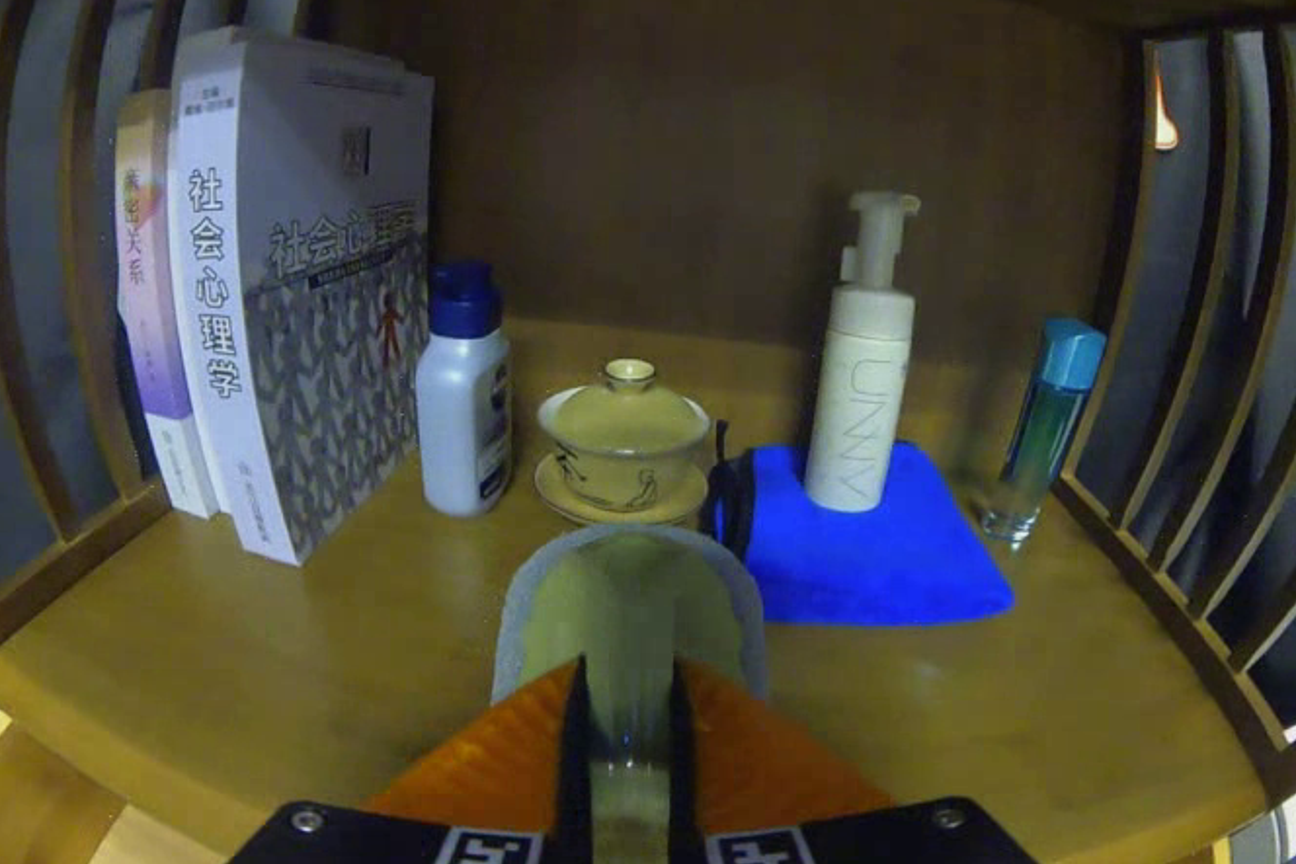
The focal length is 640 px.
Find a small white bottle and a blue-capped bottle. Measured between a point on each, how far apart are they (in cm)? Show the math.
Small white bottle: pixel (465, 385), depth ≈ 28.6 cm
Blue-capped bottle: pixel (1072, 346), depth ≈ 27.2 cm
Offset in the image plane ≈ 30.5 cm
Depth offset = 28.6 − 27.2 = 1.4 cm
Total distance = √(offset in the image plane² + depth offset²) = √(30.5² + 1.4²) = 30.5 cm
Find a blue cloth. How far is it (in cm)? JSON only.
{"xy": [891, 564], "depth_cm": 27.0}
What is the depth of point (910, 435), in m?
0.404
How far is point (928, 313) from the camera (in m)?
0.370
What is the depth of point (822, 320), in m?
0.381
